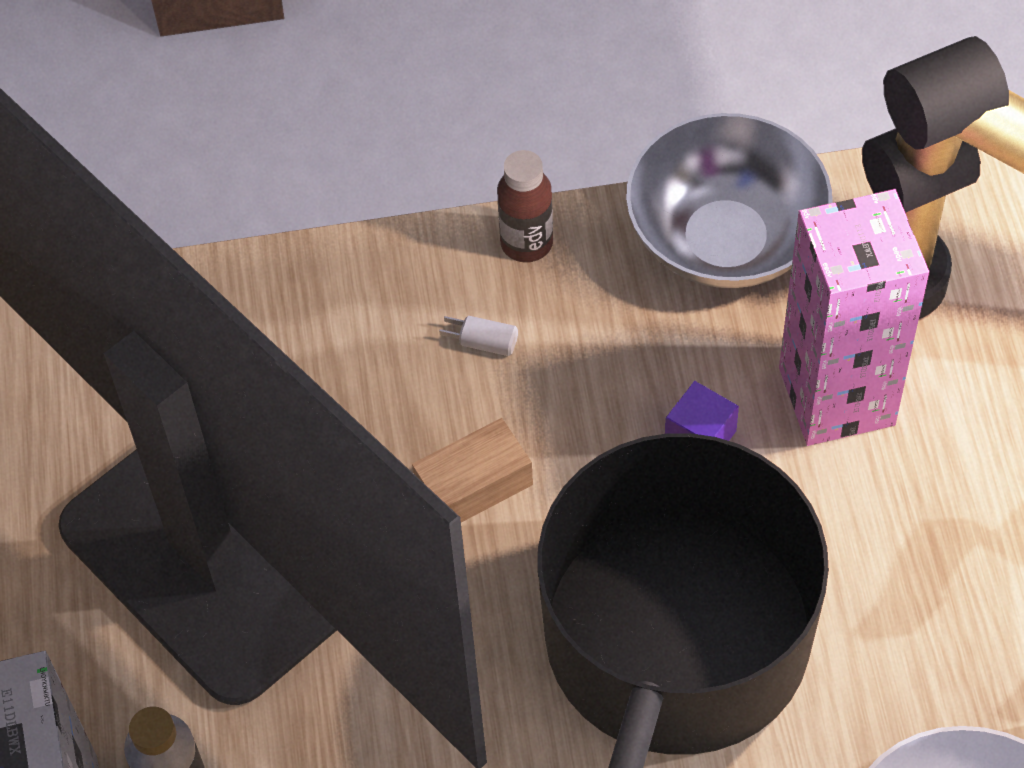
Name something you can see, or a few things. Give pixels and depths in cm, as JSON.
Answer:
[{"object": "block", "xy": [477, 470], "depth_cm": 173.6}, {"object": "pot", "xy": [680, 593], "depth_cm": 171.3}]

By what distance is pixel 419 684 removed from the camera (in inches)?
60.63

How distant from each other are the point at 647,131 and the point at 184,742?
160.1 centimetres

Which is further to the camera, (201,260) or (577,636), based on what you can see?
(201,260)

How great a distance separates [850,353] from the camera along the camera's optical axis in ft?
5.49

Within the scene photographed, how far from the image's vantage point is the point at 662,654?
1.69m

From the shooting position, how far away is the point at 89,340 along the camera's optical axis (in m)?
1.64

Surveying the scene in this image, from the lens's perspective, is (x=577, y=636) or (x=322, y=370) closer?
(x=577, y=636)

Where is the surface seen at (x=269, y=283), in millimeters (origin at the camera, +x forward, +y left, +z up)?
(1871, 194, 81)

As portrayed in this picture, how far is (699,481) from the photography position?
170.3cm

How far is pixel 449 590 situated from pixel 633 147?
1.73m

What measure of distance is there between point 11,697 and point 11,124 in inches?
14.38

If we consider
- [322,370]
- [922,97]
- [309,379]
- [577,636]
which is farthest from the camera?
[322,370]

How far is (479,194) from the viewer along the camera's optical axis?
9.784 ft

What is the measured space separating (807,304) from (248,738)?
1.661ft

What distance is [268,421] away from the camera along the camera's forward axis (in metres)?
1.41

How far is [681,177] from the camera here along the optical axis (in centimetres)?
189.0

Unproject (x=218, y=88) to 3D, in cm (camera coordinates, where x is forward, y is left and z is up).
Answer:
(308.5, 38.8, 39.0)
